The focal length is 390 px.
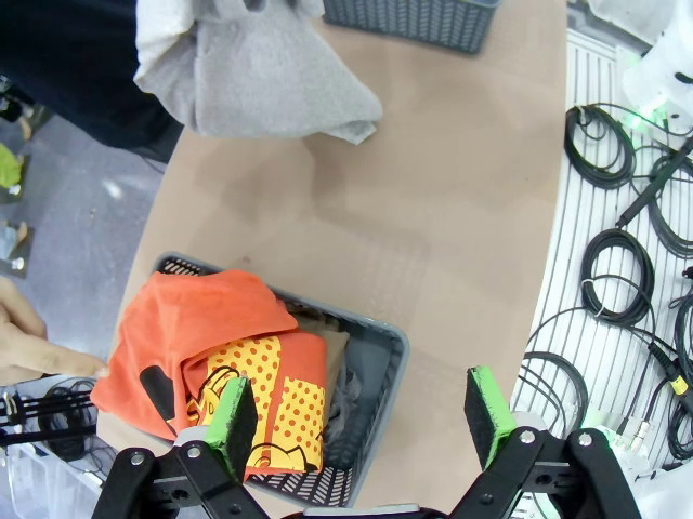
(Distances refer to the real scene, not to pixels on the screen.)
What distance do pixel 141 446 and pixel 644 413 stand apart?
906 mm

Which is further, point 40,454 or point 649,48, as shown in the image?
point 649,48

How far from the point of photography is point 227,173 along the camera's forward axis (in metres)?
0.567

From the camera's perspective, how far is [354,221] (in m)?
0.536

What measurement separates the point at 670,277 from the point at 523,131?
461mm

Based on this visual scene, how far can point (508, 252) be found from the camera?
50.9 centimetres

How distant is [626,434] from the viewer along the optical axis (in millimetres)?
529

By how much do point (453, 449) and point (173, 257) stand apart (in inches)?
17.01

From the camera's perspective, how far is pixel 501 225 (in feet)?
1.692

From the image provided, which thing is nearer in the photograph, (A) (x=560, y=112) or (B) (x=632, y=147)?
(A) (x=560, y=112)

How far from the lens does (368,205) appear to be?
537 millimetres

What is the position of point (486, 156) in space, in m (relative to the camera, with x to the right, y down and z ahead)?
(0.203, -0.153, 0.533)

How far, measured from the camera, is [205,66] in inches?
11.86

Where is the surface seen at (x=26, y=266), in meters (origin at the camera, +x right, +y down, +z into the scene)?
(-1.690, 0.028, 1.576)

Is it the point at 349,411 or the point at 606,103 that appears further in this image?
the point at 606,103

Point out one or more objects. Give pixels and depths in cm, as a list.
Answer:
- orange-red garment [206, 347]: 28.6 cm

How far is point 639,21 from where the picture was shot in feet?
4.673

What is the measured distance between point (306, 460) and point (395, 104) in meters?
0.492
